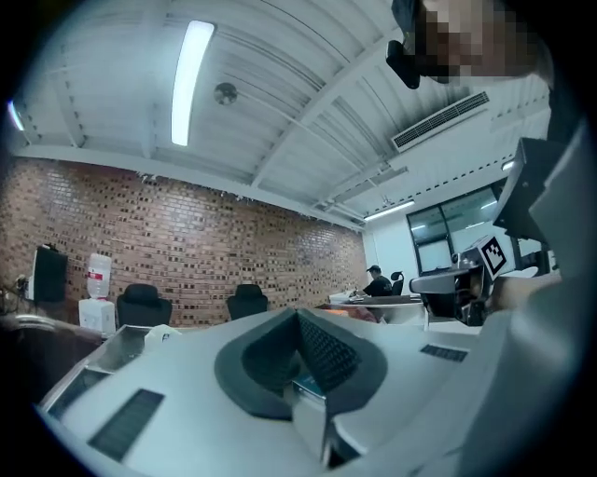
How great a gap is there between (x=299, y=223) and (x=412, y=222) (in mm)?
4427

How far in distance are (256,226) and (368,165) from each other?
10.189 ft

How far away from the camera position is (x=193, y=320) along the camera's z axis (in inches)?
59.63

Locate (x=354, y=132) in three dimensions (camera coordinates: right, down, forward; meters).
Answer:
(1.050, -2.165, 2.377)

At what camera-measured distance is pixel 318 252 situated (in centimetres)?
371.9

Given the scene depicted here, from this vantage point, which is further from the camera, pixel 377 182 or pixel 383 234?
pixel 383 234

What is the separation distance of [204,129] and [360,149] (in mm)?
3301

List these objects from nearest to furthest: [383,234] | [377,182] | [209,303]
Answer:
1. [209,303]
2. [377,182]
3. [383,234]

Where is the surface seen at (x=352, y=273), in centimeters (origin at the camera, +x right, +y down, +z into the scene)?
(164.7, 118.8, 453.7)

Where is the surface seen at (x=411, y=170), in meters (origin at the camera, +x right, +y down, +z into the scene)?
(2.691, -1.707, 2.778)

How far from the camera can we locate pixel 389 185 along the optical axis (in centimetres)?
361.5

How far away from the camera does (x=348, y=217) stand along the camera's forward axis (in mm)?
5367

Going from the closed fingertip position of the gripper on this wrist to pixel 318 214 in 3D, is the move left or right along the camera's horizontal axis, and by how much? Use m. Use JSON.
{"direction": "right", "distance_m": 0.452}

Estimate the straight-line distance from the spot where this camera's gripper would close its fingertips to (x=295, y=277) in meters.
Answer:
2.979

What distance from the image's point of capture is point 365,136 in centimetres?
244.7

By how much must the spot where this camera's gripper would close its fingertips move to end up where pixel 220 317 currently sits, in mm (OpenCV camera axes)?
(-1250, 1133, 1659)

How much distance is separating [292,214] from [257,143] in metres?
1.818

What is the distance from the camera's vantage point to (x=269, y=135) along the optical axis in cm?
237.5

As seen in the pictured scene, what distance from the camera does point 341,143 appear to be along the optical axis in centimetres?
261.6

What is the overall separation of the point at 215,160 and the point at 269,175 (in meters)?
1.357

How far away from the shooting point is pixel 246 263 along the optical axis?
2.342 metres

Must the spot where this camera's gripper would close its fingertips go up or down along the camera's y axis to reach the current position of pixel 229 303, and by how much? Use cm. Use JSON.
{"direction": "down", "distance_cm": 85.5}

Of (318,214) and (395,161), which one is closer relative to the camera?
(395,161)

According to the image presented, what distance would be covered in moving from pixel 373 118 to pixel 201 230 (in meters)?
3.706

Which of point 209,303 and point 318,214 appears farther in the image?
point 318,214

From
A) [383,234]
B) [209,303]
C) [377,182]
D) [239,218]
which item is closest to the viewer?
[209,303]

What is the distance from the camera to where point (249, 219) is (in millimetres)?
2642
